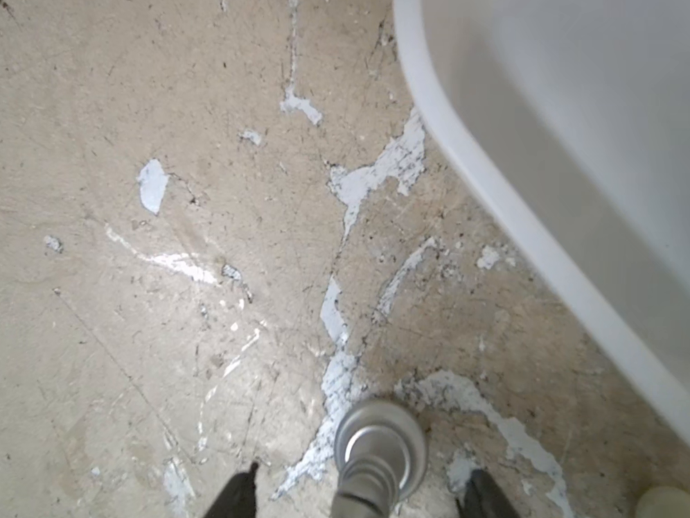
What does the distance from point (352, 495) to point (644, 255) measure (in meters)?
0.110

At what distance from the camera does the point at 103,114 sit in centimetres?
17.2

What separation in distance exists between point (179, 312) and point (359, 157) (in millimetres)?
81

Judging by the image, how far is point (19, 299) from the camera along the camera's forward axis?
6.96 inches

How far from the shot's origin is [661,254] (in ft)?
0.469

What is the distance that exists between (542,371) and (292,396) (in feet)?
0.271

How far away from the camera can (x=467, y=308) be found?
154 millimetres

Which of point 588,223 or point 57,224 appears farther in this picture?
point 57,224

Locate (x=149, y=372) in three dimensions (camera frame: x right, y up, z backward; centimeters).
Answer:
(-6.9, -3.7, -17.0)

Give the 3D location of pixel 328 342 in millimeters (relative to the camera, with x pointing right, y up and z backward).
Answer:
(-5, -26, -160)

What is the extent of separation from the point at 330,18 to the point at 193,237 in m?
0.087

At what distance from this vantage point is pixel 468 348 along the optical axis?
6.06 inches

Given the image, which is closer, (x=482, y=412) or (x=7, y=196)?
(x=482, y=412)

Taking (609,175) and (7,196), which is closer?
(609,175)

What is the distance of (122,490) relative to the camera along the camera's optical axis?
0.561 feet

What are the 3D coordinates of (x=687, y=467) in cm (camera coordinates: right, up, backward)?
(10.6, -5.9, -14.5)

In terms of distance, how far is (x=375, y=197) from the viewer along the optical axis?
15.8cm

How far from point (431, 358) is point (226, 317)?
7.2 centimetres

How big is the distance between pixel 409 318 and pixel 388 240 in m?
0.025

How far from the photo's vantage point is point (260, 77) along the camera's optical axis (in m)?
0.164

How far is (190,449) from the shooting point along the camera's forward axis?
0.167 meters
